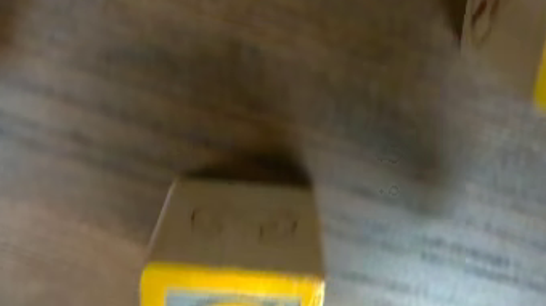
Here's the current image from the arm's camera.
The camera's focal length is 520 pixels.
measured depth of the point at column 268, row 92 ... 9.9 cm
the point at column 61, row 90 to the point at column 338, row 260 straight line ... 6.7 cm
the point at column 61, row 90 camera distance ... 10.0 cm
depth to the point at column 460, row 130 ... 10.1 cm
